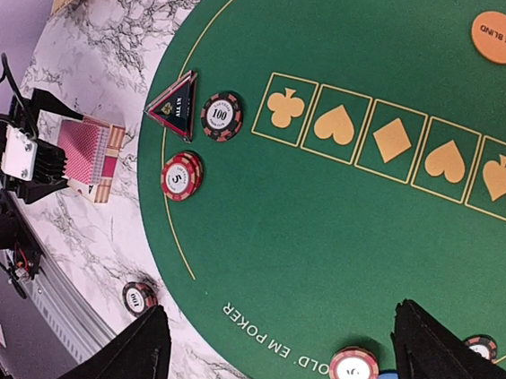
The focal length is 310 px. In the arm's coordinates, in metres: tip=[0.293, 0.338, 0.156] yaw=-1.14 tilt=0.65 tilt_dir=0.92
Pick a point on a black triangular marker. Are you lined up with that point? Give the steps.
Black triangular marker: at (170, 109)
Going straight down, the gripper lands at: (343, 254)
Offset right in the picture ≈ -0.159 m
Offset up in the picture ≈ 0.130 m
Picture right, in the arm's axes = (cos(yaw), sin(yaw)) = (cos(-1.14), sin(-1.14)) = (0.418, -0.909)
Picture up, in the arm's axes = (-sin(yaw), cos(yaw)) = (0.909, 0.418)
Move = offset right × picture right + offset up × picture up = -0.159 × (0.418, -0.909) + 0.130 × (0.909, 0.418) = (0.052, 0.199) m
Goal = tip + move = (0.293, 0.338) + (0.052, 0.199) = (0.345, 0.537) m
Length of the move = √(0.052² + 0.199²) = 0.206 m
Lined up (within 0.02 m)? 0.206 ≥ 0.02, so no
